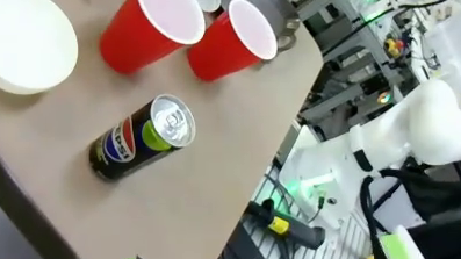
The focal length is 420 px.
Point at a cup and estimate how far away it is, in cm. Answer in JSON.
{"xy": [159, 21], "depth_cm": 46.9}
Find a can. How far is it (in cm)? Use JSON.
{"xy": [161, 128], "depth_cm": 35.8}
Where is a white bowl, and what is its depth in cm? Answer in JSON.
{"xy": [24, 41], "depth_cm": 36.8}
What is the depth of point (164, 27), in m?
0.47
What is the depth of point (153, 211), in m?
0.46
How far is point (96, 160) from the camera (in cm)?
40.9
